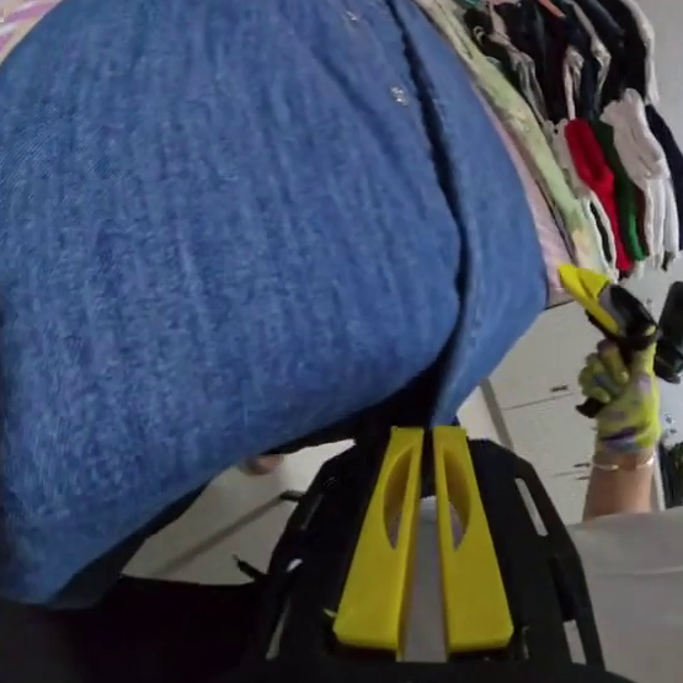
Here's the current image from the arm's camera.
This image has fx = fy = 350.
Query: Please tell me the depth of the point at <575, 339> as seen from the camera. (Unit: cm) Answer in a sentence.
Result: Along the camera's viewing axis, the point at <575, 339> is 132.6 centimetres out.
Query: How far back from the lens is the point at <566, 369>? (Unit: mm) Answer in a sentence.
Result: Seen from the camera, the point at <566, 369> lies at a depth of 1367 millimetres.
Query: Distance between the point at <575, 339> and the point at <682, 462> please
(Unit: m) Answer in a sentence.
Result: The segment joining the point at <575, 339> and the point at <682, 462> has a length of 0.821 metres.
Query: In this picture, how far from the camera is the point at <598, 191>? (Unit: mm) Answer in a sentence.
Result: The camera is separated from the point at <598, 191> by 564 millimetres.
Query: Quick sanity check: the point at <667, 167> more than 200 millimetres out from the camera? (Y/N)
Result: Y.
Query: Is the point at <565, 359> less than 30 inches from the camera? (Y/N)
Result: N.
